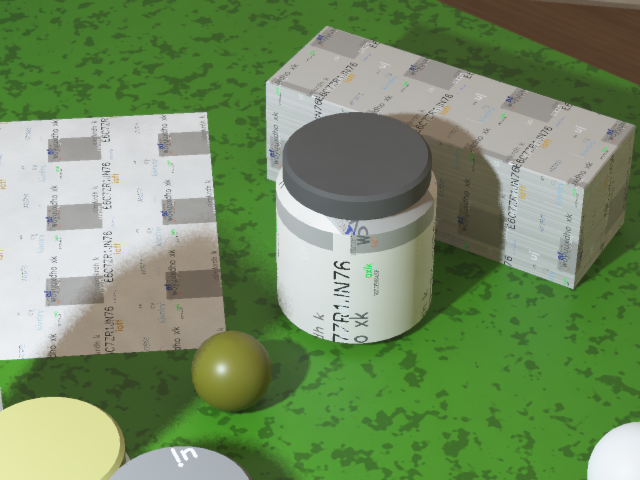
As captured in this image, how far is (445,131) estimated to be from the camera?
3.572 feet

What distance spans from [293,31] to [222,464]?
0.523 meters

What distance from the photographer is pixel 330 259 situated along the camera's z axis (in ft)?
3.337

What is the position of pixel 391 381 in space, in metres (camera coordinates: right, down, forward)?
(0.036, 0.071, 1.036)

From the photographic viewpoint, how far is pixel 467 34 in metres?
1.286

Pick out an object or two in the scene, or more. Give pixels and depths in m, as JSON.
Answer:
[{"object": "box", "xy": [485, 147], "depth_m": 1.078}]

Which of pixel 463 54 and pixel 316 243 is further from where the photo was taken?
pixel 463 54

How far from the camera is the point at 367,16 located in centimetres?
130.2

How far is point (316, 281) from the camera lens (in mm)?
1030

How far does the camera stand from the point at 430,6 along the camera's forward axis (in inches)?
51.63

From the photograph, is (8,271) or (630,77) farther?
(630,77)

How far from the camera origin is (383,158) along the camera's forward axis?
102.0 cm

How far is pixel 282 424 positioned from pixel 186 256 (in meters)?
0.141

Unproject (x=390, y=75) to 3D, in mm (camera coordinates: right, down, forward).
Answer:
(39, -91, 1130)

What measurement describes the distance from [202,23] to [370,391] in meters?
0.354

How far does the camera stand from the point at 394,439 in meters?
1.003

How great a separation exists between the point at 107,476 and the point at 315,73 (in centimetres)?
35.9

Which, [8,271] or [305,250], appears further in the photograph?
[8,271]
